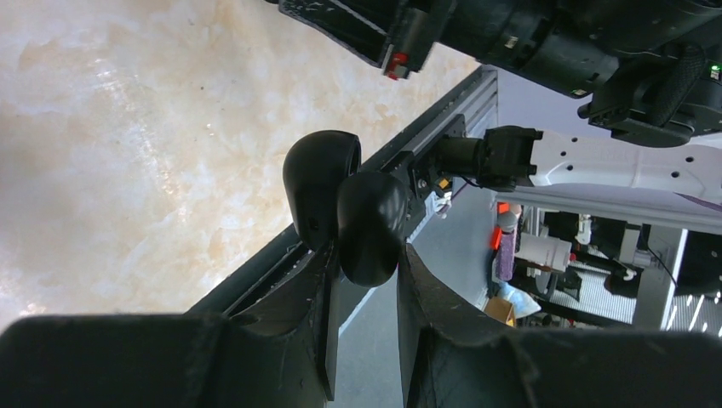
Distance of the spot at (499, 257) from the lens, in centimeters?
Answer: around 99.2 cm
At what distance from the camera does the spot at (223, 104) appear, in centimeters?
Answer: around 26.7 cm
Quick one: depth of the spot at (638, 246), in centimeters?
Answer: around 93.7 cm
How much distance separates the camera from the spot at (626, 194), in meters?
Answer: around 0.735 m
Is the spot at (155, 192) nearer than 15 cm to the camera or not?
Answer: no
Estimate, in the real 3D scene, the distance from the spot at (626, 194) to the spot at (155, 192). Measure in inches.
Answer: around 32.5 in
